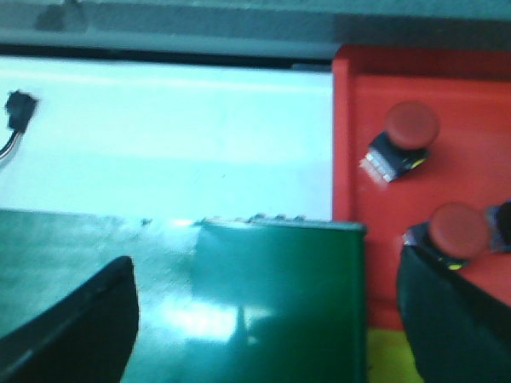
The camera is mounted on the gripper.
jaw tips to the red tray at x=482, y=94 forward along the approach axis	295 mm
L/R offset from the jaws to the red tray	198 mm right
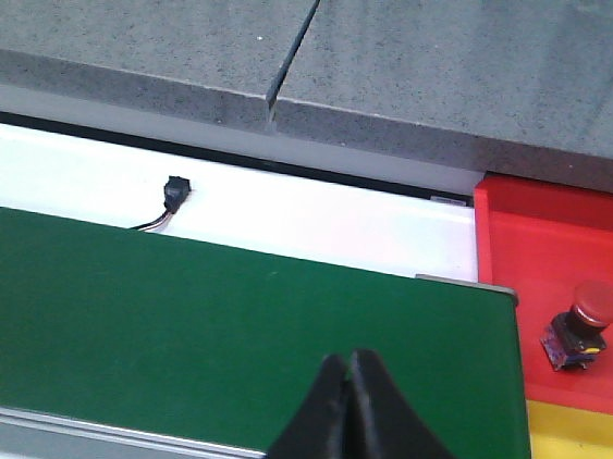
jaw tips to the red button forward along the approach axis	261 mm
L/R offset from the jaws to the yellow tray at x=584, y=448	171 mm right
